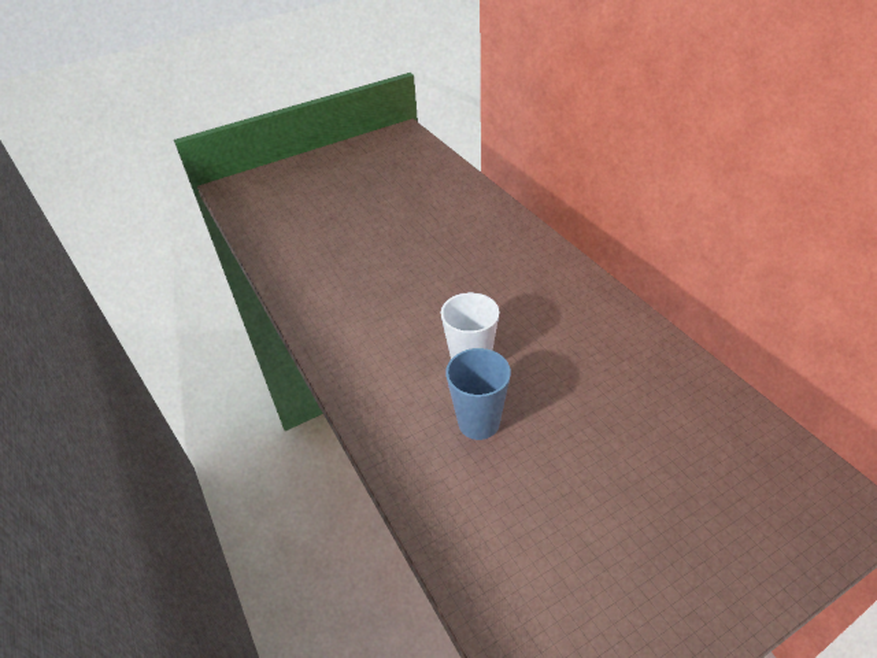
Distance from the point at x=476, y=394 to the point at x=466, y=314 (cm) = 12
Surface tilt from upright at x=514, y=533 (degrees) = 90
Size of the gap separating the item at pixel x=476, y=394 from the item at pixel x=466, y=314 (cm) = 3
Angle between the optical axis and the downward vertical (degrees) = 46
